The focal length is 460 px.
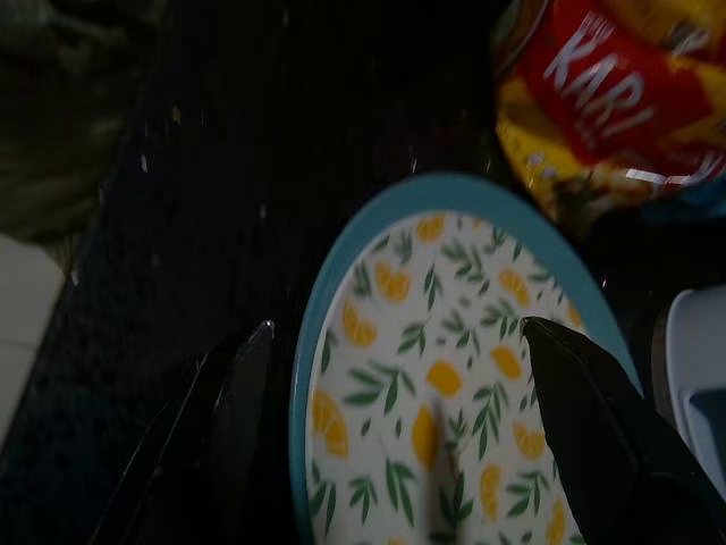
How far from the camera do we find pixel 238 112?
0.542 ft

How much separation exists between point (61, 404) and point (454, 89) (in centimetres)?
24.5

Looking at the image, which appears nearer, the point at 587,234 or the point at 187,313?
the point at 187,313

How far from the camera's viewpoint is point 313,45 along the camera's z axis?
0.663ft

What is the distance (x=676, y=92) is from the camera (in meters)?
0.220

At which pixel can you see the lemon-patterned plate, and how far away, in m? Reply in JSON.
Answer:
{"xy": [454, 376], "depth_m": 0.178}

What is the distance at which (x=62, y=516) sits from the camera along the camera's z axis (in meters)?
0.101

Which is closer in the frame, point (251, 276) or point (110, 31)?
point (251, 276)

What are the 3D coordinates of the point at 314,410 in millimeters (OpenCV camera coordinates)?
(-14, 42, 131)

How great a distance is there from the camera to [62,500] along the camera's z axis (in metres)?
0.102

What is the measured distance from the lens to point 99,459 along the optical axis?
108 mm

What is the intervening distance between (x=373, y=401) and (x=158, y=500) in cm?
9.5

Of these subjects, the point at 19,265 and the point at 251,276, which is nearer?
the point at 251,276

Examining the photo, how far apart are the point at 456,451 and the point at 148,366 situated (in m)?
0.110

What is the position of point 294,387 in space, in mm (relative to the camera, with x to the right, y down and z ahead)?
(-19, 34, 129)

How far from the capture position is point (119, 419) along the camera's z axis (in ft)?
0.370

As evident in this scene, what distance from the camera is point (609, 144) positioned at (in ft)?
0.821

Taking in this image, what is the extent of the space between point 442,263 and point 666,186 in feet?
0.499
